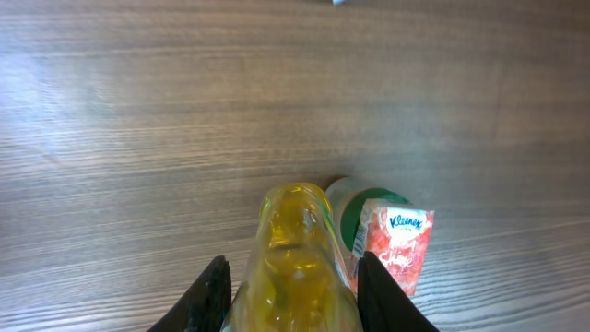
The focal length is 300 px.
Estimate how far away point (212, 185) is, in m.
0.297
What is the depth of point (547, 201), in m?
0.413
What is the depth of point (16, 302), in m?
0.269
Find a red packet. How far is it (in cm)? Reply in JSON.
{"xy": [394, 230], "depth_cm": 22.4}
